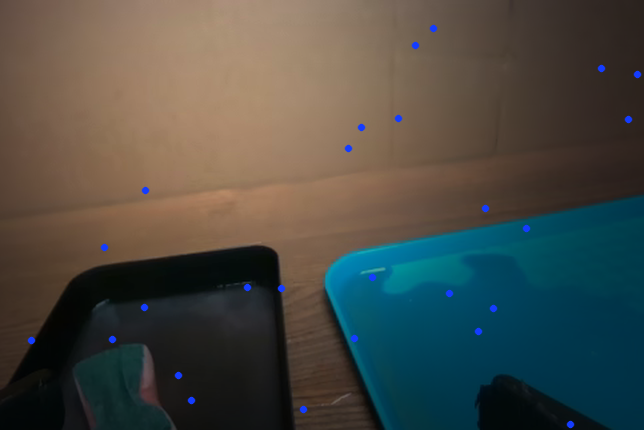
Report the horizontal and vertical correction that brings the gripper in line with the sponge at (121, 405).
left by 3.7 inches; down by 5.5 inches

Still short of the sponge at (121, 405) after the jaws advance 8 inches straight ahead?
no

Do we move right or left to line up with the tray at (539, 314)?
right

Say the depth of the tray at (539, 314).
12.9 inches

